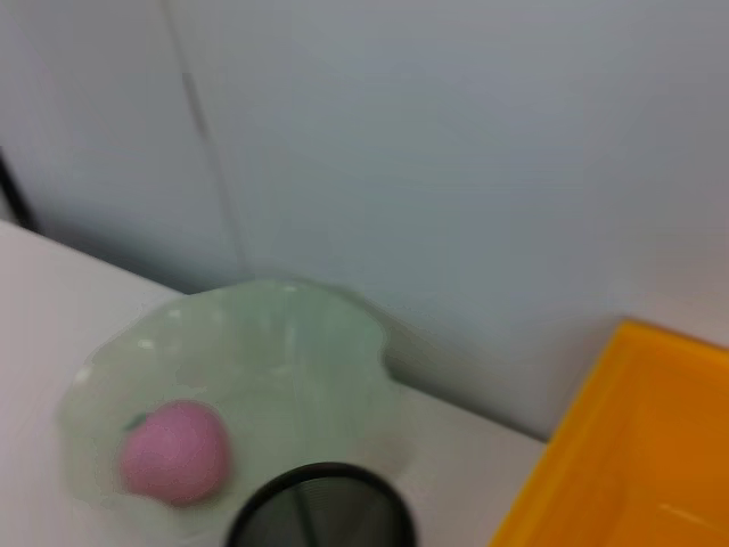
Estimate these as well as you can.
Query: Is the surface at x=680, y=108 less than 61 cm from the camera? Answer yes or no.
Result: Yes.
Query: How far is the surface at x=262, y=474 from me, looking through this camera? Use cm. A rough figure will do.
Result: Its depth is about 44 cm.
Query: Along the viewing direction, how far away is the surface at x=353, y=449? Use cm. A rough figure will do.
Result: Approximately 45 cm.
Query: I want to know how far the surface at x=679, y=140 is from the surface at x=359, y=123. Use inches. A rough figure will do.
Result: About 7 in, straight-line.
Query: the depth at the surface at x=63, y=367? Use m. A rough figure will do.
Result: I'd estimate 0.56 m.
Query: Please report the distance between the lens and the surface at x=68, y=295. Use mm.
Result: 637 mm, roughly.
